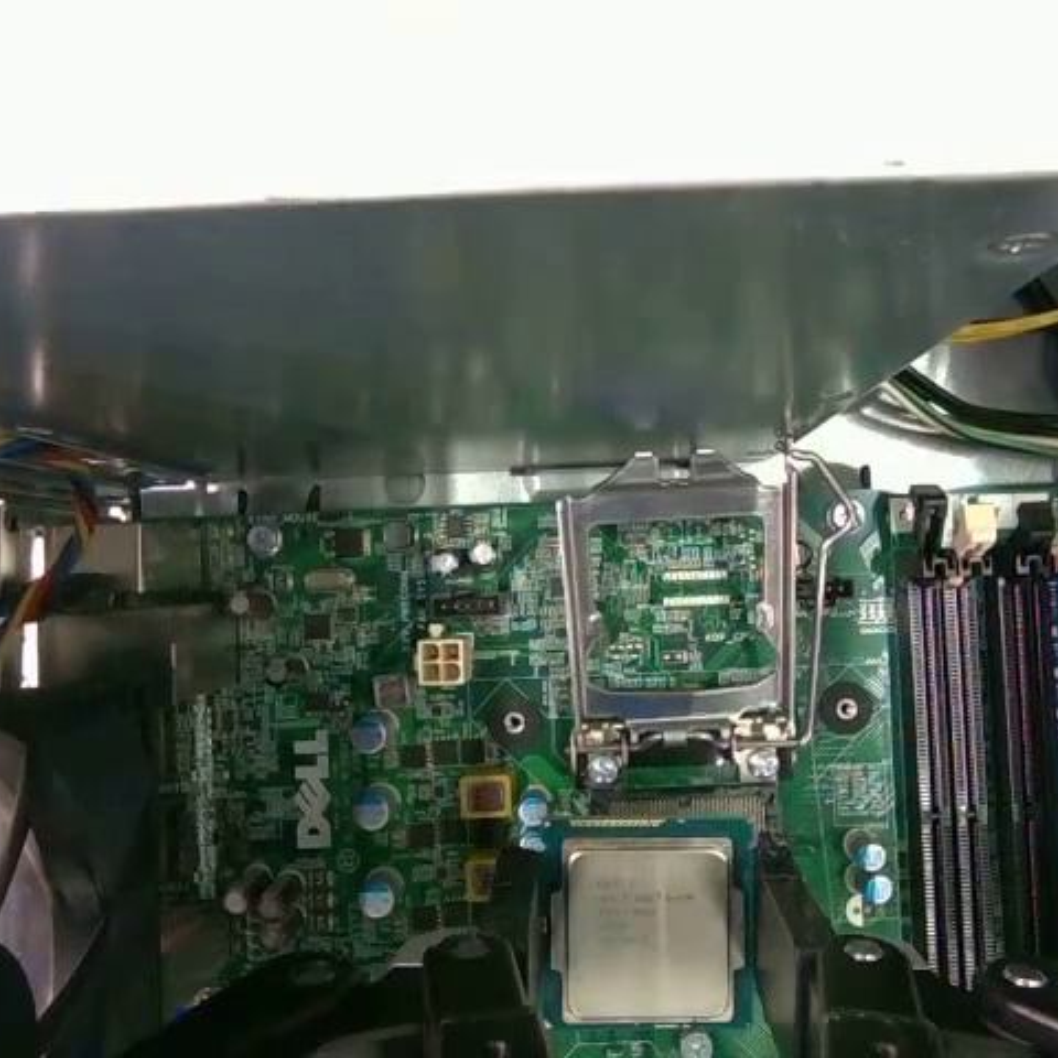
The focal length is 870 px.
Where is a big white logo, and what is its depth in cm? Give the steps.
Location: (314, 750)
Edge pixels: (311, 739), (313, 847)
Apparent size = sqrt((313 - 311)^2 + (847 - 739)^2) = 108 px
Actual size: about 2.4 cm
Depth = focal length * actual size / apparent size = 870 * 2.4 / 108 = 19.3 cm
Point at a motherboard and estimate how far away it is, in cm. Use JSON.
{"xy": [395, 737], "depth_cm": 19.7}
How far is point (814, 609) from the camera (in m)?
0.196
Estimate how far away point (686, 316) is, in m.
0.090
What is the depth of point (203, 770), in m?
0.197
